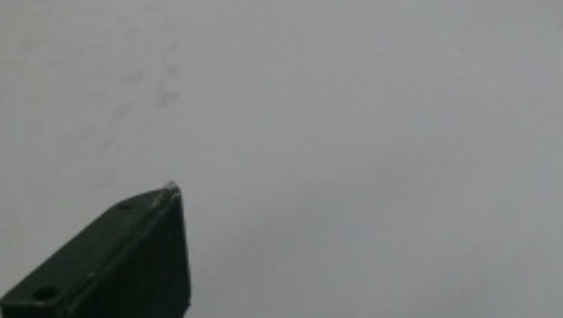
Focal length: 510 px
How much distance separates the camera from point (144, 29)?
That's 31.4 cm.
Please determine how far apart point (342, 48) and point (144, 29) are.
12.2 cm
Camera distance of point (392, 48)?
Point (392, 48) sits about 25.6 cm away.
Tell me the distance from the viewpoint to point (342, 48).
It's roughly 26.4 cm from the lens.
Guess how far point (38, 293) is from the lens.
Depth: 7.0 cm.
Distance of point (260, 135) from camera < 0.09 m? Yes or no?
no
